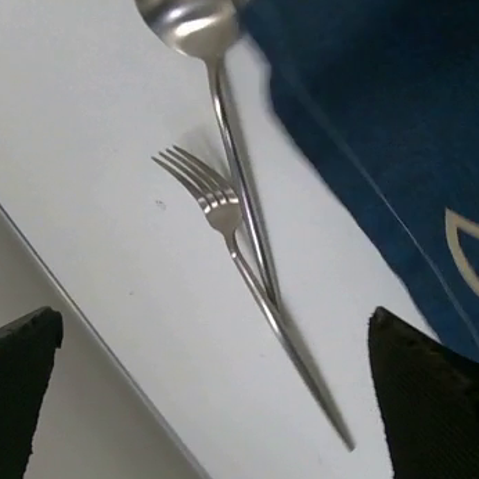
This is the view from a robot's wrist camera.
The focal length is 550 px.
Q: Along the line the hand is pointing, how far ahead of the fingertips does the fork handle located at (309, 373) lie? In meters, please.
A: 0.075 meters
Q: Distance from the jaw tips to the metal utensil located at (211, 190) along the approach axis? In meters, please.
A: 0.134 meters
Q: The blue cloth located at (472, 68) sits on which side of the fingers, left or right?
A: right
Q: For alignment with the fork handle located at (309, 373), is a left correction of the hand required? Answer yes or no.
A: no
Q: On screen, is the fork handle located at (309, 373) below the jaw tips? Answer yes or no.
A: yes
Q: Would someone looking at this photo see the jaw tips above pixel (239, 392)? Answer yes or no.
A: yes
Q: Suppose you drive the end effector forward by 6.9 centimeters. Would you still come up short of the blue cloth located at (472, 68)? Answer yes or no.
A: yes
